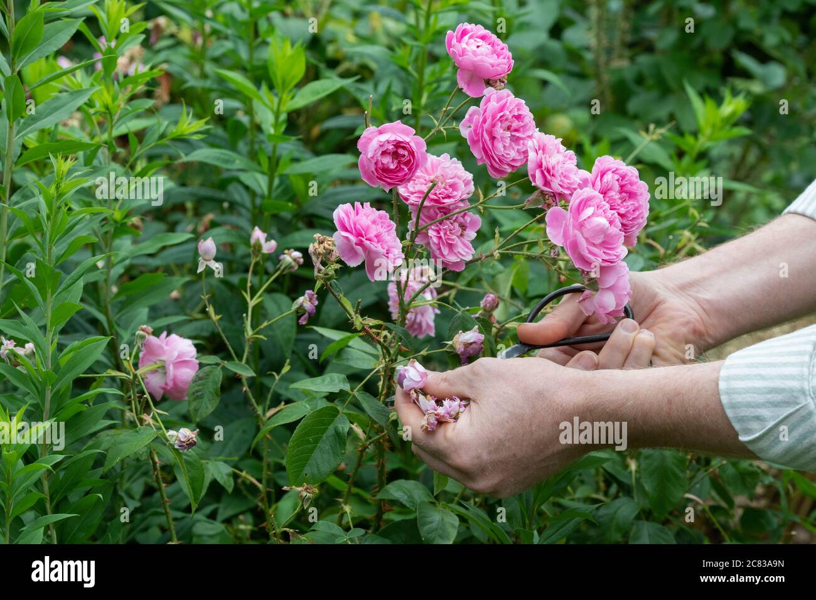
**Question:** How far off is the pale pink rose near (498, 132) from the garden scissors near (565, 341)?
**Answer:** Approx. 0.179 m

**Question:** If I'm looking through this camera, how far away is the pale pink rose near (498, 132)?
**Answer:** Approx. 0.901 m

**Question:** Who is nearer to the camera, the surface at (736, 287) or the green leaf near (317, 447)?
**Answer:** The green leaf near (317, 447)

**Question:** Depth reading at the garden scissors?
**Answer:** Approx. 0.982 m

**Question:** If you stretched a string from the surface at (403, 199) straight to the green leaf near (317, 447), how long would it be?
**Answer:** Approx. 0.188 m

